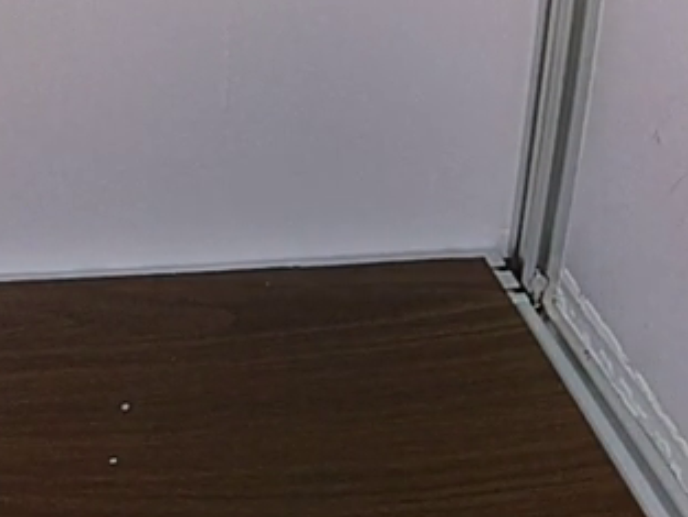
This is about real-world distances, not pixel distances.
- d(the spot at pixel [535, 304], the spot at pixel [592, 355]): 6 centimetres
- depth margin the spot at pixel [218, 183] over the spot at pixel [524, 436]: 13 centimetres
- est. distance the spot at pixel [119, 38] to the spot at pixel [574, 141]: 29 centimetres
- the spot at pixel [535, 304]/the spot at pixel [671, 31] farther from lens: the spot at pixel [535, 304]
- front-most of the spot at pixel [574, 141], the spot at pixel [592, 355]: the spot at pixel [592, 355]
- viewer distance to the spot at pixel [119, 38]: 42 centimetres
- distance from the spot at pixel [671, 31] to the spot at pixel [524, 436]: 22 centimetres
